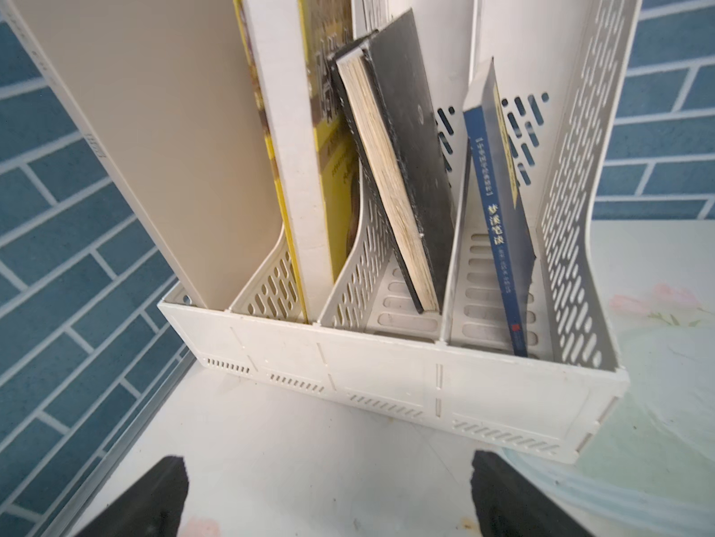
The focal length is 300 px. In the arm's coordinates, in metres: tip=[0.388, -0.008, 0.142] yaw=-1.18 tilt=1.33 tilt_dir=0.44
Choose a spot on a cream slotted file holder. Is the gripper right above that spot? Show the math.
Cream slotted file holder: pixel (395, 366)
Spot straight below the gripper: below the image
Gap right in the image ≈ 0.031 m
Gap up in the image ≈ 0.076 m
Image right, in the arm's axes = (cos(yaw), sin(yaw)) = (cos(-1.18), sin(-1.18)) = (0.381, -0.925)
Image up, in the arm's axes = (-sin(yaw), cos(yaw)) = (0.925, 0.381)
Move = gap right × image right + gap up × image up = 0.031 × (0.381, -0.925) + 0.076 × (0.925, 0.381) = (0.082, 0.000) m
Target = tip + move = (0.388, -0.008) + (0.082, 0.000) = (0.470, -0.008) m
Length of the move = √(0.082² + 0.000²) = 0.082 m
Lined up (within 0.02 m)? 0.082 ≥ 0.02, so no
